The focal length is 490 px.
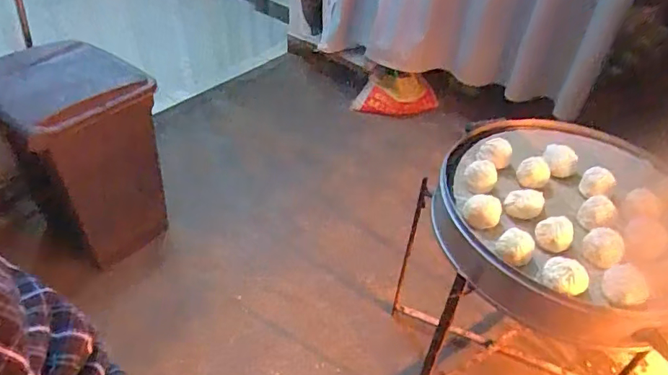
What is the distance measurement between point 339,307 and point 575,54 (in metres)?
1.525

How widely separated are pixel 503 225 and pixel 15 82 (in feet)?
4.031

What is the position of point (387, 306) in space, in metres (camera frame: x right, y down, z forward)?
(0.167, 0.372, 1.531)

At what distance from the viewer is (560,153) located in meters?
1.104

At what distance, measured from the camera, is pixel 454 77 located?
255.8 cm

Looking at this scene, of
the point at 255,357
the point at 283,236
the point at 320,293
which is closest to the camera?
the point at 255,357

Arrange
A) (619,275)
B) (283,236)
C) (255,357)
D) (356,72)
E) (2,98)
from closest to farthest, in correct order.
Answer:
(619,275) < (2,98) < (255,357) < (283,236) < (356,72)

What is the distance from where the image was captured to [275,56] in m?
2.742

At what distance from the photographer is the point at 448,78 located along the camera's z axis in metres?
2.533

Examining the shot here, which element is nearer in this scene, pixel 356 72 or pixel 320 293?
pixel 320 293

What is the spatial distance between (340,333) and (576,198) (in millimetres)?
812

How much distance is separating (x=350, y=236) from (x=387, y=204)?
0.313 metres

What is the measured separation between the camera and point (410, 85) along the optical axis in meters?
2.392

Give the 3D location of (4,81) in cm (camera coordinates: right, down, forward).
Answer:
(-82.4, -26.6, 122.9)

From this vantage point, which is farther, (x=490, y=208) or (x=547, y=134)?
(x=547, y=134)

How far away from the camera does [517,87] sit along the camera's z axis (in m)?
2.440

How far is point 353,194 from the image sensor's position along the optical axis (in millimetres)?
2059

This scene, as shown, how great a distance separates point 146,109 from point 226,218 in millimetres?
745

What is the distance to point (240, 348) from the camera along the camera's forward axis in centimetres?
144.8

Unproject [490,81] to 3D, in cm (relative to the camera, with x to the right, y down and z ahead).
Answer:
(78.8, -53.7, 247.8)

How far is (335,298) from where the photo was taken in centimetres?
157.9

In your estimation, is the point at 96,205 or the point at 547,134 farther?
the point at 96,205

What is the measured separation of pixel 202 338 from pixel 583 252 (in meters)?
1.084
